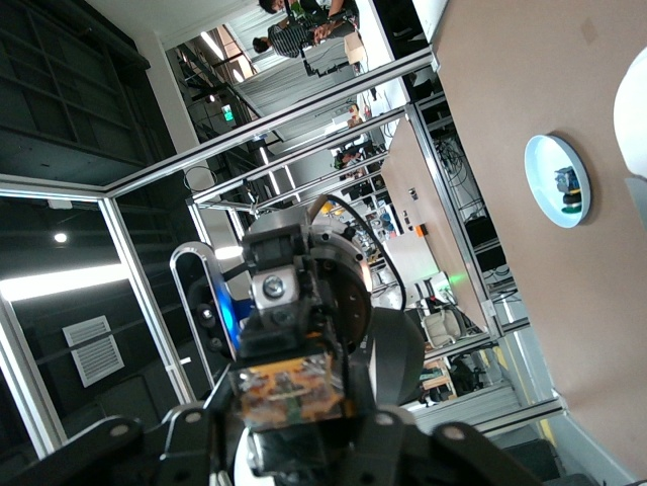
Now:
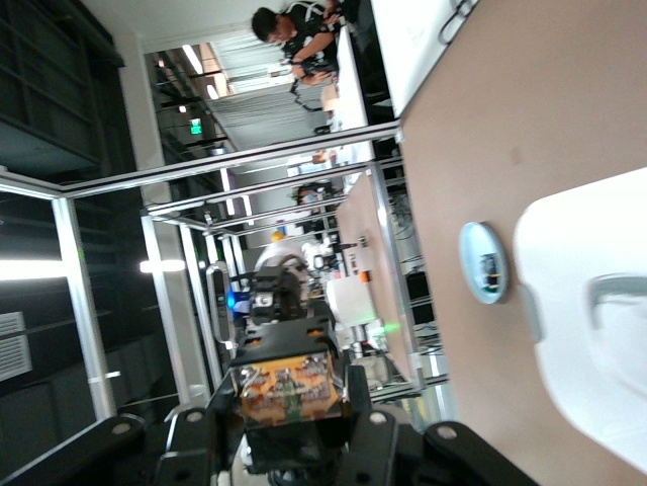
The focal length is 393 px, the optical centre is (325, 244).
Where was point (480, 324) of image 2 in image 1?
[562, 254]
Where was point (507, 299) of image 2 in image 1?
[595, 217]
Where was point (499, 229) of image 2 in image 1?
[573, 136]
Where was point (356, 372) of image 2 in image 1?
on the gripper
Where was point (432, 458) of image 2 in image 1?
on the gripper
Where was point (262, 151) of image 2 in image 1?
[289, 111]
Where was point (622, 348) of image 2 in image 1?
out of view
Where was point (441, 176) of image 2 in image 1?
[490, 94]
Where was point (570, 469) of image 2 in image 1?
out of view
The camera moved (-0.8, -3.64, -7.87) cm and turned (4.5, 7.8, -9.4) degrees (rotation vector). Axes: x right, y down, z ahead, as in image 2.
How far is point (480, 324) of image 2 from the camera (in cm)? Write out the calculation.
In image 1: (562, 254)
Lens distortion: small
With the camera's turn undone = (562, 254) rotated by (-4.5, -7.8, 9.4) degrees = (489, 315)
Parallax in x = 489 − 480 = 9 px, too small to triangulate
Estimated depth ≈ 98.6 cm
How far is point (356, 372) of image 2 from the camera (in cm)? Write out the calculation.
In image 1: it moves with the camera, so can't triangulate
Estimated depth ≈ 14.8 cm
